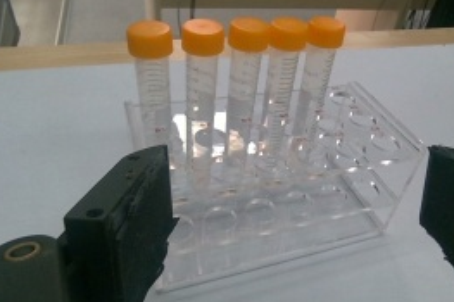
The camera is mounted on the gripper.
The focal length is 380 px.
Which way, leftward or rightward in the camera's view, must the orange-capped tube at (147,31) be slid to knock into the cap at (327,28)?
Answer: Rightward.
Suppose a toy car drives from the orange-capped tube at (147,31) straight to the photo's left side. Does it have to cross the middle of the photo?
Answer: No.
